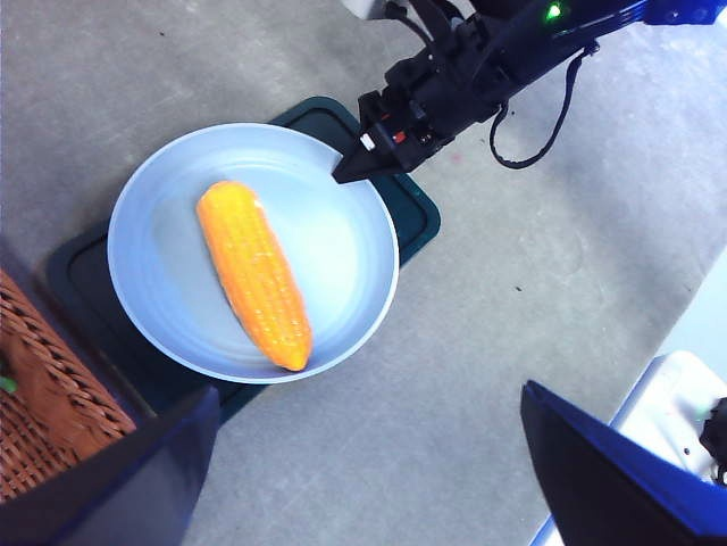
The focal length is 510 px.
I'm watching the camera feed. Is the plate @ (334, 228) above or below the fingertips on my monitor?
The plate @ (334, 228) appears above the fingertips in the image.
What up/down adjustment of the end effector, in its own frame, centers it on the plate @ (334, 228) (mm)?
In the end effector's frame, the vertical correction needed to align with the plate @ (334, 228) is 41 millimeters down.
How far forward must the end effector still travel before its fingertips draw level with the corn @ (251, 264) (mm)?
231 millimeters forward.
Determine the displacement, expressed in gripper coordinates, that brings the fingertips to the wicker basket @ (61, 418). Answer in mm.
Measured from the fingertips in the gripper's frame, the wicker basket @ (61, 418) lies 179 millimeters to the left, 111 millimeters down and 145 millimeters forward.
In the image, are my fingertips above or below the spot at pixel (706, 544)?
In the image, the fingertips are above the spot at pixel (706, 544).
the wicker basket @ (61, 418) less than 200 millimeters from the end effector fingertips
No
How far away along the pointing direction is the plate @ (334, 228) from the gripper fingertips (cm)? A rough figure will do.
I'd say 30 centimeters.
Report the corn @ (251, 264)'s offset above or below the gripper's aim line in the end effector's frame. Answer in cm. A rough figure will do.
For the arm to point straight at the corn @ (251, 264), its up/down shift in the tool frame is 5 centimeters down.
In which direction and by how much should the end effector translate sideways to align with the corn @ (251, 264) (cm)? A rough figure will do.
8 centimeters to the left to line up with the corn @ (251, 264).
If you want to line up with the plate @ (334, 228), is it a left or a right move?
Hmm, left.
